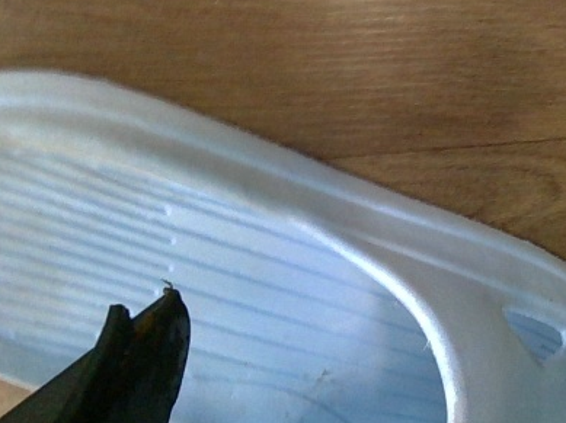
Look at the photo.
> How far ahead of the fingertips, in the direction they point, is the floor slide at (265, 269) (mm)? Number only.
43
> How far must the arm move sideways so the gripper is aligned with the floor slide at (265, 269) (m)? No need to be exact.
0.04 to the left
